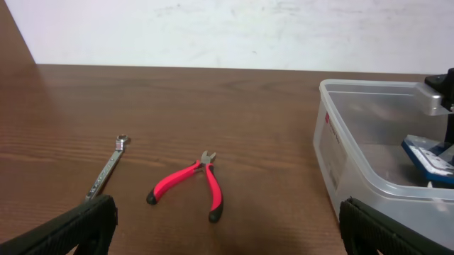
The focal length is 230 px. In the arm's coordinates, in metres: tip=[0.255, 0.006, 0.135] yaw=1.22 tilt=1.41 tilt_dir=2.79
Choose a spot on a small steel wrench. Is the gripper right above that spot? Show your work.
Small steel wrench: at (106, 170)
Spot straight below the gripper: below the image
Offset right in the image ≈ -0.157 m
Offset up in the image ≈ 0.151 m
Image right, in the arm's axes = (cos(yaw), sin(yaw)) = (cos(1.22), sin(1.22)) = (0.344, 0.939)
Image up, in the arm's axes = (-sin(yaw), cos(yaw)) = (-0.939, 0.344)
Move = offset right · image right + offset up · image up = -0.157 · (0.344, 0.939) + 0.151 · (-0.939, 0.344) = (-0.196, -0.095) m
Target = tip + move = (0.255, 0.006) + (-0.196, -0.095) = (0.059, -0.089) m
Length of the move = √((-0.196)² + (-0.095)²) = 0.218 m
Lined up (within 0.02 m)? 0.218 ≥ 0.02, so no
